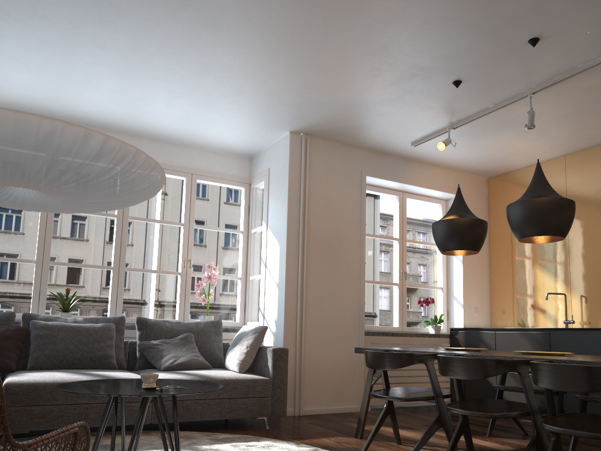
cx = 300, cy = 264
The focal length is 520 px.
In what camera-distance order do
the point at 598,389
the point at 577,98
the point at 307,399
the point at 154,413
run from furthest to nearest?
1. the point at 307,399
2. the point at 577,98
3. the point at 154,413
4. the point at 598,389

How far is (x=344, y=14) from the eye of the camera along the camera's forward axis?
10.8 feet

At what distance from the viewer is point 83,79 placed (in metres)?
4.26

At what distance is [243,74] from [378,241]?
51.1 metres

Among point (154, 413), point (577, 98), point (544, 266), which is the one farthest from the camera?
point (544, 266)

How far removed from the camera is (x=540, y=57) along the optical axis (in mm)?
3748

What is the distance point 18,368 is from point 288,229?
261cm

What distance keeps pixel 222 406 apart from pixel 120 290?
74.0 inches

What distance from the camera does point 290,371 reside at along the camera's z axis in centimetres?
496

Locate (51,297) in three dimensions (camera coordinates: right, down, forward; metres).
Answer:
(-26.04, 3.44, 54.36)

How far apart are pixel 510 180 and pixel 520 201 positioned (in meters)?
3.29

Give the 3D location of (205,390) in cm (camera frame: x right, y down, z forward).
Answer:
(-47, 63, 259)

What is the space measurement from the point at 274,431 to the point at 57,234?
189ft

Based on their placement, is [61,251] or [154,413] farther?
[61,251]

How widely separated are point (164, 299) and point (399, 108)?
51865 mm

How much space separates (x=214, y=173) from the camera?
5.80 meters

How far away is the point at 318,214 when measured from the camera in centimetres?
530

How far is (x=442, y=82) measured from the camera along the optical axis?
13.6 feet

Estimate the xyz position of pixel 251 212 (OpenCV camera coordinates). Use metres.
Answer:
(-0.56, -0.60, 5.92)

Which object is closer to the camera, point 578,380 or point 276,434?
point 578,380

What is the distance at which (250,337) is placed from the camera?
4.44 metres

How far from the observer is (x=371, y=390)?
12.9ft

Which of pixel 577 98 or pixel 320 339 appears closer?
pixel 577 98
